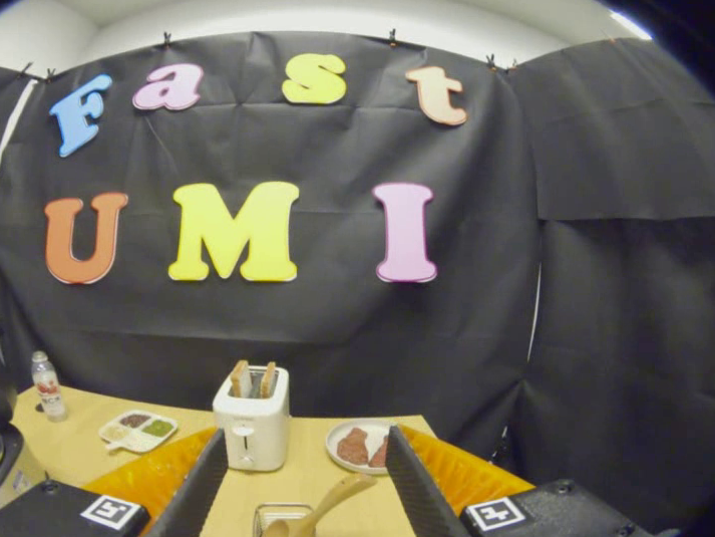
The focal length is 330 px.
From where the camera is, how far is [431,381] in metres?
0.872

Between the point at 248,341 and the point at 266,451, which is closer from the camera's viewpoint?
the point at 266,451

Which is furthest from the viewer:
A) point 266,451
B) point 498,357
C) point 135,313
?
point 498,357

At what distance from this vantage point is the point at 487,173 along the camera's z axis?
36.87 inches

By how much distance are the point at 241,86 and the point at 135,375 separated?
1.082 metres

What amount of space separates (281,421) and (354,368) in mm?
375

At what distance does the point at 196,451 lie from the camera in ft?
0.323

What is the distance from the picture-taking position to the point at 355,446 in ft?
1.843

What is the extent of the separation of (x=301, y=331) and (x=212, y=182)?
547 mm

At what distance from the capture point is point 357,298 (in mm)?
854

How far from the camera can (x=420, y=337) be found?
87.5cm

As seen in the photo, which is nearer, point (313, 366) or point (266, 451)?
point (266, 451)

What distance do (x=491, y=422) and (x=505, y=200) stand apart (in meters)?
0.800

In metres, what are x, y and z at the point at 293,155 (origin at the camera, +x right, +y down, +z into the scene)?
(-0.173, -0.379, 0.879)

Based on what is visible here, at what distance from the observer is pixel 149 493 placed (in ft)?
0.198

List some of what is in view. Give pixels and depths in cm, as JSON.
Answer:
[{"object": "wooden spoon", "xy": [350, 486], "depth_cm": 25.1}, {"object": "small bottle", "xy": [46, 387], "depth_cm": 42.6}, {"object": "sectioned condiment tray", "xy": [138, 430], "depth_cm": 50.6}, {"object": "white toaster", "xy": [254, 424], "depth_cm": 45.5}]

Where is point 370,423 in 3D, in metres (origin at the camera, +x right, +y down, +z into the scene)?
(0.041, 0.394, 0.662)

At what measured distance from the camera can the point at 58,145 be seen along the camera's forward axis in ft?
2.194
